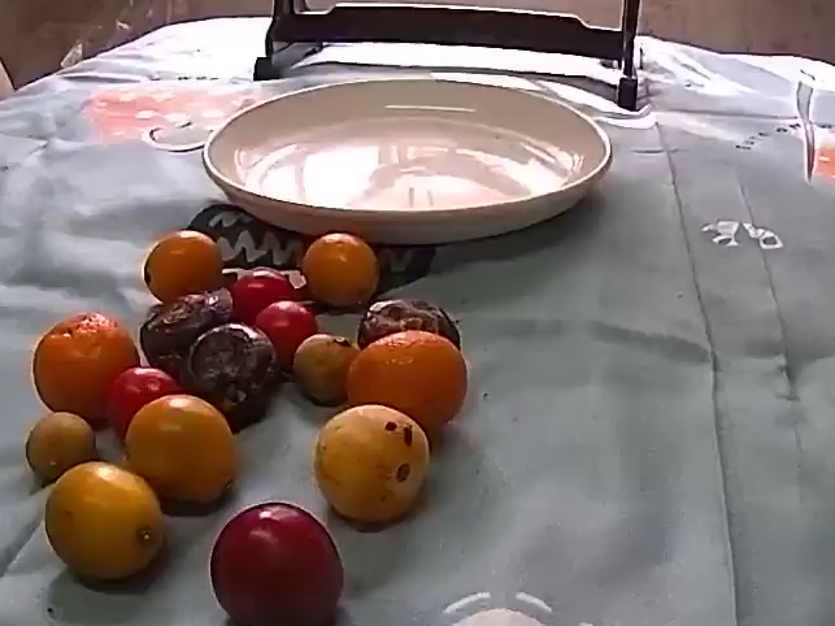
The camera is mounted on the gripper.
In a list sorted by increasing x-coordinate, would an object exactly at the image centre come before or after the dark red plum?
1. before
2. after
2. after
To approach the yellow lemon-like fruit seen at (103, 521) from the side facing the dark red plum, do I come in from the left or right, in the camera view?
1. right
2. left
1. right
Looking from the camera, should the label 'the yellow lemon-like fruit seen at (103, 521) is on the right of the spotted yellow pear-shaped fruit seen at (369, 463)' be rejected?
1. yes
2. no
1. yes
